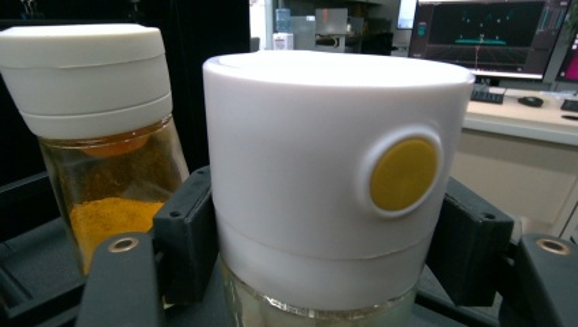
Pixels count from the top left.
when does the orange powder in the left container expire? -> can't tell from the photo
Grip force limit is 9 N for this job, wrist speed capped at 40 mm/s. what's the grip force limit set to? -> The grip force limit is 9 N.
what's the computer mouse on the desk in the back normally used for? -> moving a cursor on screen
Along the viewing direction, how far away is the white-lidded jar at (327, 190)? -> 0.053 m.
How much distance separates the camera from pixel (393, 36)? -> 4.645 m.
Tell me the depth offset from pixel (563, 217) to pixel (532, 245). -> -1.102 m.
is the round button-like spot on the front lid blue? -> no, it's yellow
